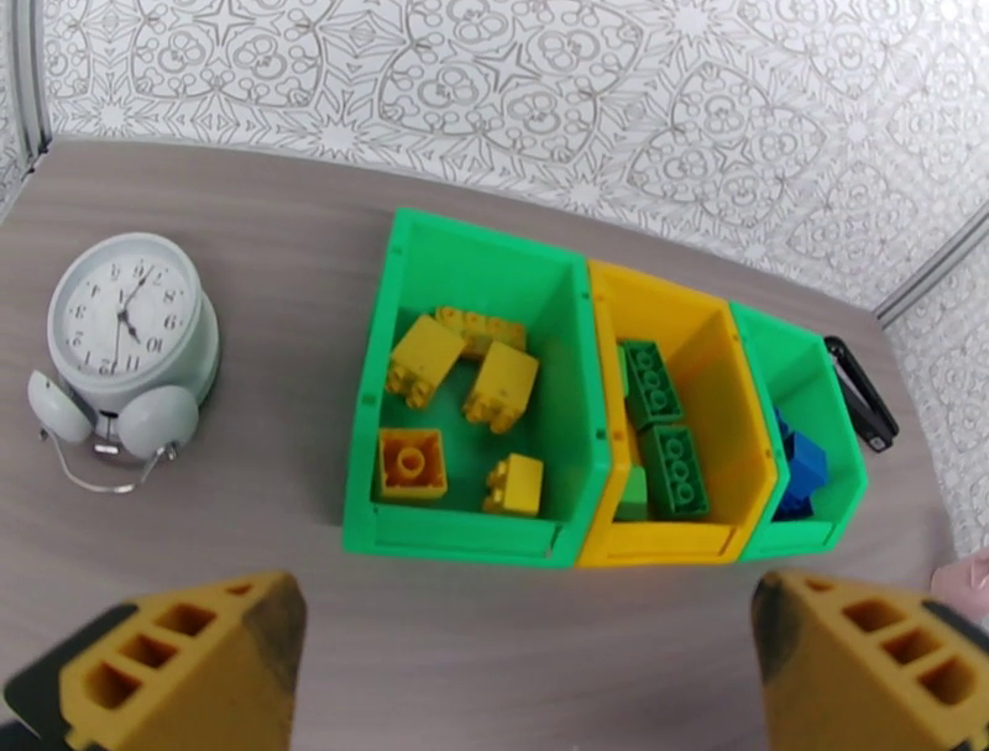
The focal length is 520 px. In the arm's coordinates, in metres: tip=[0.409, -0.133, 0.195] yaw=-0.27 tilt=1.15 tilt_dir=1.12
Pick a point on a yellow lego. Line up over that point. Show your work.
Yellow lego: at (513, 481)
Spot straight below the gripper: (383, 649)
Error right in the image ≈ 0.055 m
Error up in the image ≈ 0.093 m
Image right, in the arm's axes = (cos(yaw), sin(yaw)) = (cos(-0.27), sin(-0.27)) = (0.964, -0.267)
Image up, in the arm's axes = (-sin(yaw), cos(yaw)) = (0.267, 0.964)
Move = error right · image right + error up · image up = 0.055 · (0.964, -0.267) + 0.093 · (0.267, 0.964) = (0.078, 0.075) m
New position = tip + move = (0.409, -0.133) + (0.078, 0.075) = (0.487, -0.058) m
Distance to move = √(0.078² + 0.075²) = 0.108 m
Lined up before the move (within 0.02 m)? 0.108 ≥ 0.02, so no
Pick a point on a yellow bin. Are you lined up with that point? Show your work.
Yellow bin: at (637, 306)
Spot straight below the gripper: (383, 649)
Error right in the image ≈ 0.133 m
Error up in the image ≈ 0.220 m
Image right, in the arm's axes = (cos(yaw), sin(yaw)) = (cos(-0.27), sin(-0.27)) = (0.964, -0.267)
Image up, in the arm's axes = (-sin(yaw), cos(yaw)) = (0.267, 0.964)
Move = error right · image right + error up · image up = 0.133 · (0.964, -0.267) + 0.220 · (0.267, 0.964) = (0.187, 0.177) m
New position = tip + move = (0.409, -0.133) + (0.187, 0.177) = (0.596, 0.044) m
Distance to move = √(0.187² + 0.177²) = 0.257 m
Lined up (within 0.02 m)? 0.257 ≥ 0.02, so no
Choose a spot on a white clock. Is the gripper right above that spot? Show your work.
White clock: at (131, 316)
Spot straight below the gripper: (383, 649)
Error right in the image ≈ -0.171 m
Error up in the image ≈ 0.131 m
Image right, in the arm's axes = (cos(yaw), sin(yaw)) = (cos(-0.27), sin(-0.27)) = (0.964, -0.267)
Image up, in the arm's axes = (-sin(yaw), cos(yaw)) = (0.267, 0.964)
Move = error right · image right + error up · image up = -0.171 · (0.964, -0.267) + 0.131 · (0.267, 0.964) = (-0.130, 0.172) m
New position = tip + move = (0.409, -0.133) + (-0.130, 0.172) = (0.279, 0.039) m
Distance to move = √((-0.130)² + 0.172²) = 0.216 m
Lined up (within 0.02 m)? 0.216 ≥ 0.02, so no
